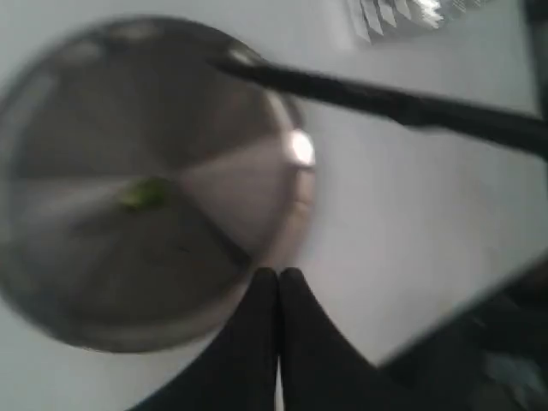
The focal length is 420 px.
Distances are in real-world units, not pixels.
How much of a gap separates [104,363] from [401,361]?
29.4cm

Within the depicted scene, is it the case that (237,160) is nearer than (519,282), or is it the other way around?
(237,160)

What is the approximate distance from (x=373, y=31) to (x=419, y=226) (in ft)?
0.730

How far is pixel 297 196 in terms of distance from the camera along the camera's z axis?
0.388m

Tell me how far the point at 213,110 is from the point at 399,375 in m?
0.319

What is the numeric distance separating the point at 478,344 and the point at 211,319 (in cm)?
35.0

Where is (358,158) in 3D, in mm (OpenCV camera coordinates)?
(89, -29, 440)

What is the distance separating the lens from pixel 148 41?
0.332m

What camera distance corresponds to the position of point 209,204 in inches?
13.44

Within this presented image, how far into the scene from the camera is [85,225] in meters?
0.292

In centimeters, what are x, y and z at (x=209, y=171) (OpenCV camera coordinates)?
(-5.2, -1.2, 34.6)

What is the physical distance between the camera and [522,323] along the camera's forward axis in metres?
0.517

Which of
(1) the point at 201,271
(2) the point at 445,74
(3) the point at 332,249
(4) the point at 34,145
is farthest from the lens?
(2) the point at 445,74

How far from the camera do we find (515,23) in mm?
687

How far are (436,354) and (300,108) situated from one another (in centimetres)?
30.9

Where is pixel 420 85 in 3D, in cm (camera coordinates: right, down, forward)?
(18.1, -12.4, 51.9)

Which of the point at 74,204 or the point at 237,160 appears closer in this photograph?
the point at 74,204

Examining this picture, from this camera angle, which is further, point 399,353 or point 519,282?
point 519,282

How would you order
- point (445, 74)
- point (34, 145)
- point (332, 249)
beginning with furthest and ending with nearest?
point (445, 74) → point (332, 249) → point (34, 145)

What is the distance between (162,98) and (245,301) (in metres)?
0.269

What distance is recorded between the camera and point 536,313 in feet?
1.757

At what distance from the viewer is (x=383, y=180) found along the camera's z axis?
457 mm

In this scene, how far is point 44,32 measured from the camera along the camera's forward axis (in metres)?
0.301
